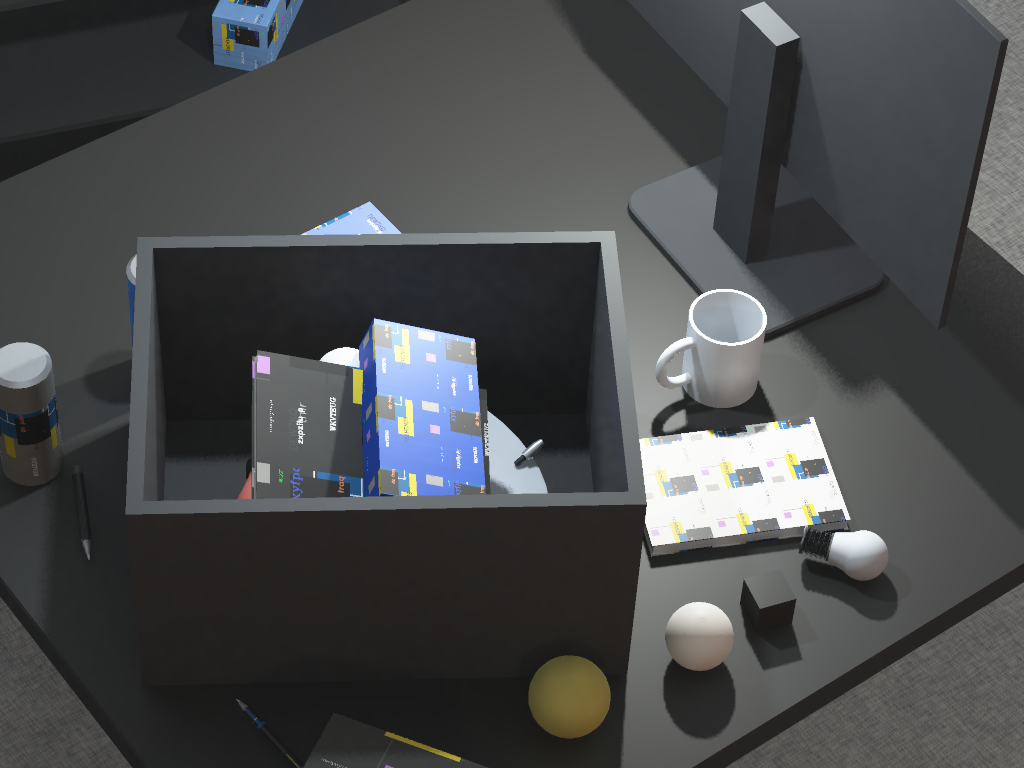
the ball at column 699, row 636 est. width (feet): 0.2
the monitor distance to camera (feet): 8.1
